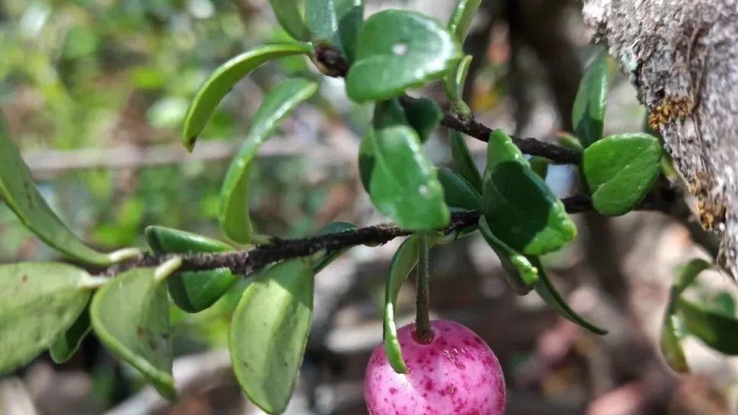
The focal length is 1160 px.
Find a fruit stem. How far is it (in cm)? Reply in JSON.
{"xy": [423, 293], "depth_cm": 9.5}
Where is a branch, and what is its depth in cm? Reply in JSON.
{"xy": [453, 121], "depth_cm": 8.8}
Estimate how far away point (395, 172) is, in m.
0.08
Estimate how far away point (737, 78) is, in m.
0.08
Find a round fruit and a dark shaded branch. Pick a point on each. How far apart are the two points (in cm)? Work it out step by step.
Round fruit: at (436, 395), depth ~ 9.6 cm
Dark shaded branch: at (340, 242), depth ~ 8.9 cm
Offset across the image ~ 1.5 cm
Depth offset = 9.6 - 8.9 = 0.7 cm
Distance = sqrt(offset across the image**2 + depth offset**2) = sqrt(1.5**2 + 0.7**2) = 1.7 cm
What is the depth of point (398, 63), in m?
0.08
